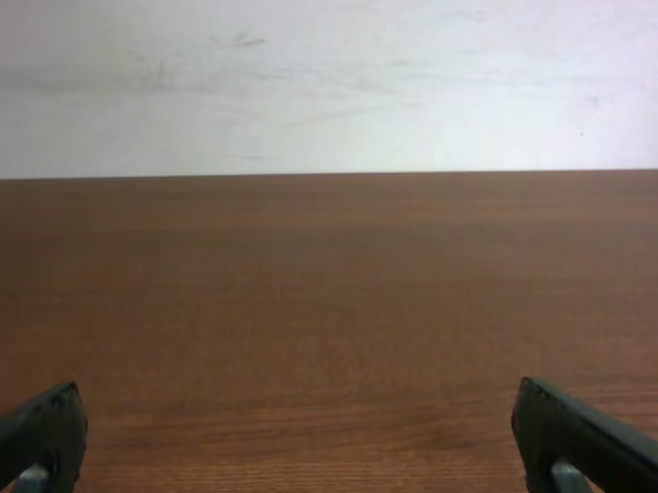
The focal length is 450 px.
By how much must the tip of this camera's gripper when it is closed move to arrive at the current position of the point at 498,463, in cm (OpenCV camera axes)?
(10.6, 9.4, 17.1)

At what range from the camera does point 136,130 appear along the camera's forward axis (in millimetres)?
572

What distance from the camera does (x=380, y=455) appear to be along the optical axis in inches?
10.48

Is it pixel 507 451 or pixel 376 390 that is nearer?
pixel 507 451

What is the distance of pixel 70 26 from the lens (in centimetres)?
50.6

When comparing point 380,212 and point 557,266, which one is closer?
point 557,266

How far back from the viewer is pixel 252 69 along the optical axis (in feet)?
1.790

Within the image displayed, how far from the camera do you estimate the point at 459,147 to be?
0.619m

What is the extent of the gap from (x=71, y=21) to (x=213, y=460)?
51.9cm

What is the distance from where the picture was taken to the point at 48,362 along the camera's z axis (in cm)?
31.6

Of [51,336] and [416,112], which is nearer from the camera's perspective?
[51,336]

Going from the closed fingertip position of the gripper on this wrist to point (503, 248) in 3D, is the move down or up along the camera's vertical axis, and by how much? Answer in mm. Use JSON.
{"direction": "up", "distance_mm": 32}

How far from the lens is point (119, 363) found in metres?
0.318

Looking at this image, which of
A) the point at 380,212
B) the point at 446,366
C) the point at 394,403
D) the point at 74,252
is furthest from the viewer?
the point at 380,212

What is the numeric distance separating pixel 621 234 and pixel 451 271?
0.706 feet

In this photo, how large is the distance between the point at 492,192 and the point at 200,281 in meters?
0.387

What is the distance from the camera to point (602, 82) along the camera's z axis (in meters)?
0.588

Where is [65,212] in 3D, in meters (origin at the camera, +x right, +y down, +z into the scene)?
(-0.316, -0.040, 0.513)

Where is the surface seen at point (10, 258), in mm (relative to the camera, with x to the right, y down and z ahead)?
(-323, 12, 429)

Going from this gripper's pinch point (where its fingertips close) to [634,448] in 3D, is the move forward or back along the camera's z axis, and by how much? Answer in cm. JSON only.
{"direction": "back", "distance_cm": 2.9}

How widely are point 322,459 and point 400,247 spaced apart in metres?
0.251

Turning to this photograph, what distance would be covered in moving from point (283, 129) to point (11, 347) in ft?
1.294

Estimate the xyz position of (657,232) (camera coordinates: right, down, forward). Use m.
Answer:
(0.360, -0.016, 0.507)

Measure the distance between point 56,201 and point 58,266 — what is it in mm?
158

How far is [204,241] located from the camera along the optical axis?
1.531 ft

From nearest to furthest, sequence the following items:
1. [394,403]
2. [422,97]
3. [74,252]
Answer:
[394,403] < [74,252] < [422,97]

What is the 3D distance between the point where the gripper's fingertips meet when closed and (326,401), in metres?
0.215
